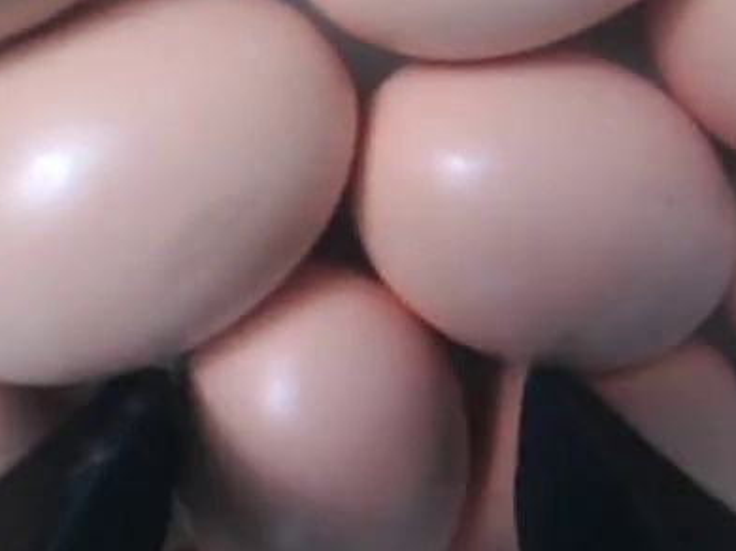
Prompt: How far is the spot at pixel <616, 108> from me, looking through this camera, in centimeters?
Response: I'd say 10.7 centimeters.

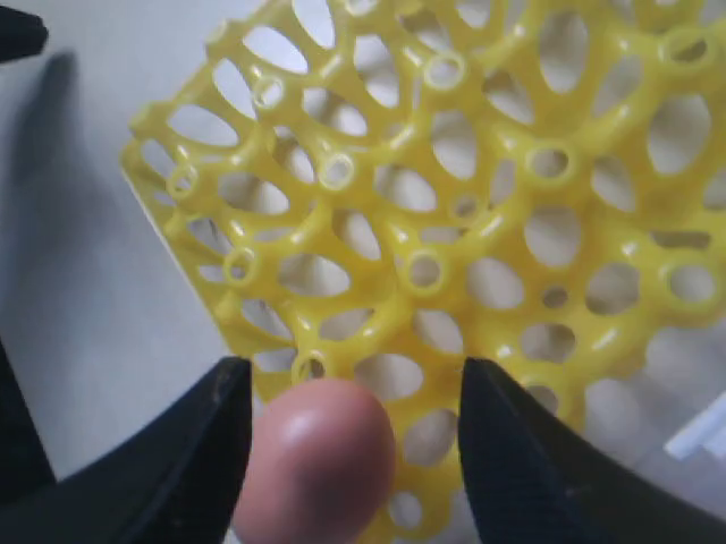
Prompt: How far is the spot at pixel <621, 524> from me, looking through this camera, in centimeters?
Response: I'd say 6.3 centimeters.

